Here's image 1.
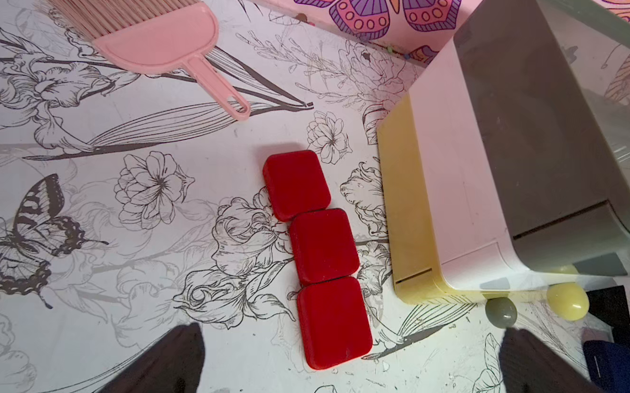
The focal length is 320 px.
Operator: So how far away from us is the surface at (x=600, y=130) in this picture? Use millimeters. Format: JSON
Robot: {"result_mm": 146}
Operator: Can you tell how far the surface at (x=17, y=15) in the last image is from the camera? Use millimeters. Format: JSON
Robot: {"result_mm": 299}
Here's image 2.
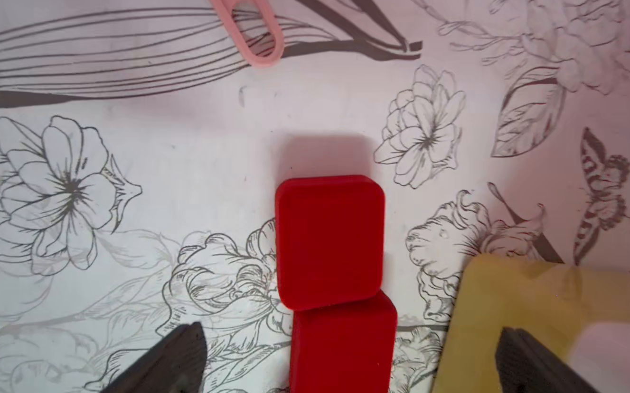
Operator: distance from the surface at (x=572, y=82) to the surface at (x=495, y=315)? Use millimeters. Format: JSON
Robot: {"result_mm": 150}
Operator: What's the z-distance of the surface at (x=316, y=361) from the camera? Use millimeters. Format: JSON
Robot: {"result_mm": 171}
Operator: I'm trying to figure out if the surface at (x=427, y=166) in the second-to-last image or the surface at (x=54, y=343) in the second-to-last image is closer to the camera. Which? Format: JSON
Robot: {"result": "surface at (x=54, y=343) in the second-to-last image"}
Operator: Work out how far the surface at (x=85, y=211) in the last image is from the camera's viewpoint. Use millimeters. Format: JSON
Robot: {"result_mm": 152}
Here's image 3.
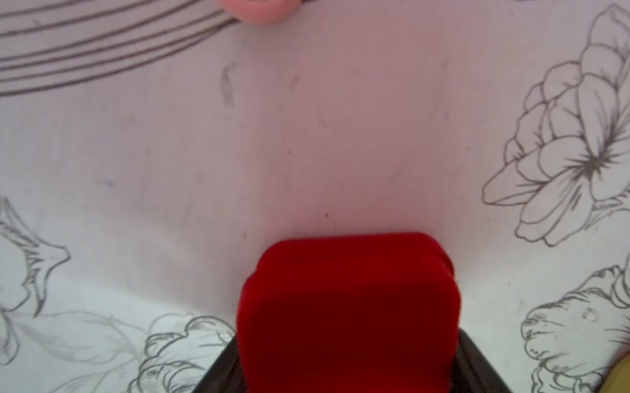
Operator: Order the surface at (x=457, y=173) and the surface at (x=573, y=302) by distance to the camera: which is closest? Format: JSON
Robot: {"result": "surface at (x=457, y=173)"}
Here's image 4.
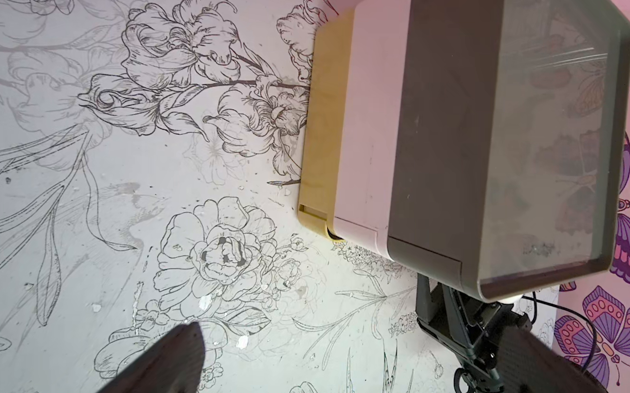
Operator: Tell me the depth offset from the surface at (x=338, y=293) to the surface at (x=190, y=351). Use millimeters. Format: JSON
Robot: {"result_mm": -291}
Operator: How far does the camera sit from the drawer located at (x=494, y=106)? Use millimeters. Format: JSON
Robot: {"result_mm": 156}
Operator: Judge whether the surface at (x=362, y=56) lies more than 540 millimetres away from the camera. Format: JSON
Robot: {"result": false}
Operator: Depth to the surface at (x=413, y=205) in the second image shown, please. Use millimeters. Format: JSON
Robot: {"result_mm": 184}
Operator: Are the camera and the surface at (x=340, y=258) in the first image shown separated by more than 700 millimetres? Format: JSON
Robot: {"result": false}
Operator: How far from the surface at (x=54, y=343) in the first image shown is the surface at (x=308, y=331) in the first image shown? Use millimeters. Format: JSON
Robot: {"result_mm": 161}
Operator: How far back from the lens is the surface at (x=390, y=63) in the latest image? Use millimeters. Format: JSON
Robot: {"result_mm": 228}
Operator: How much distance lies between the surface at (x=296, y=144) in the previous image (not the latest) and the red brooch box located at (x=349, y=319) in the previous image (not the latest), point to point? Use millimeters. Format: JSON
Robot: {"result_mm": 41}
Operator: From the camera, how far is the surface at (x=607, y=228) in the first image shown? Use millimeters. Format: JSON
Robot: {"result_mm": 143}
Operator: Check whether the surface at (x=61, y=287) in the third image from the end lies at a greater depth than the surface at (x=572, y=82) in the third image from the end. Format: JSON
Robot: {"result": false}
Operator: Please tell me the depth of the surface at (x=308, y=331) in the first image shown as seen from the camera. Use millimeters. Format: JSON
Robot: {"result_mm": 265}
